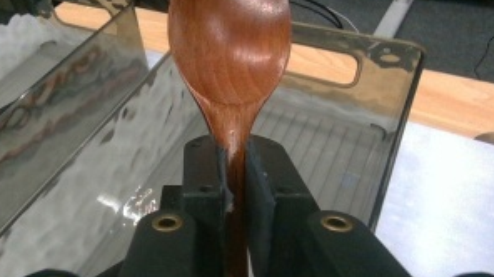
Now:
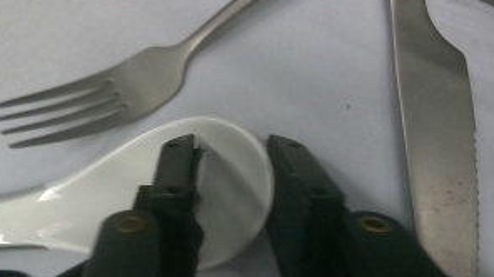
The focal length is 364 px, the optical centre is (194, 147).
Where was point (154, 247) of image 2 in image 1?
on the gripper
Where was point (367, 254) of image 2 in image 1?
on the gripper
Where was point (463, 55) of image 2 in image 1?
out of view
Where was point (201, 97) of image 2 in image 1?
out of view
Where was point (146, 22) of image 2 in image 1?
out of view
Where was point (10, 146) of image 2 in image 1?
out of view
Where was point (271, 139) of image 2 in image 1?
on the gripper
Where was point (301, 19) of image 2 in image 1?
out of view
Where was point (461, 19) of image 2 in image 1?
out of view
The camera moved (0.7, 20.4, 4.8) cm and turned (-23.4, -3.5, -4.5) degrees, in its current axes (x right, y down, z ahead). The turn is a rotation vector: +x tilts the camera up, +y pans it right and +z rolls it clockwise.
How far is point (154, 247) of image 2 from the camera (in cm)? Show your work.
Same point in image 1: it moves with the camera, so can't triangulate
Depth: about 6.2 cm
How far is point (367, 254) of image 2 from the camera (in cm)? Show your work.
Same point in image 1: it moves with the camera, so can't triangulate
Depth: about 6.0 cm
